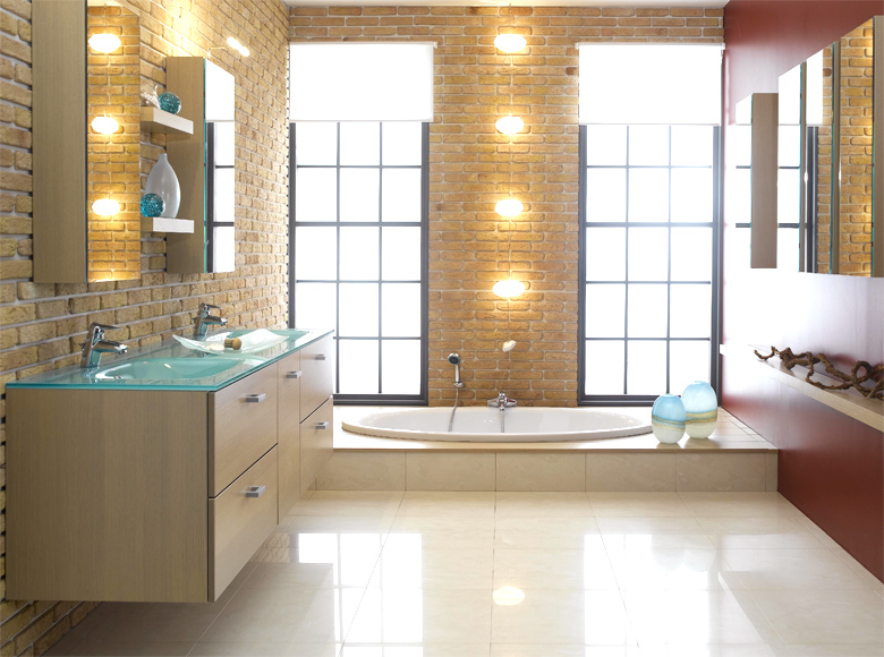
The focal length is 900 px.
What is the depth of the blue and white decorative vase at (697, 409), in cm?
534.4
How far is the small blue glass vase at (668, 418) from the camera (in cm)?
523.8
